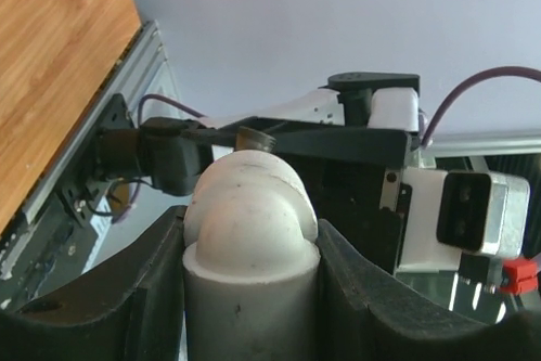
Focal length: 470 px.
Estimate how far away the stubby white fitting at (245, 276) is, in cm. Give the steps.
Physical size: about 3.0 cm
Endpoints: (184, 276), (316, 276)
Size in pixels = 316 - 184 = 132 px
Depth = focal length * physical size / size in pixels = 470 * 3.0 / 132 = 10.7 cm
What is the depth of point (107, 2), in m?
0.64
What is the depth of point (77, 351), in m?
0.05
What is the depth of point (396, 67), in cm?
80.3
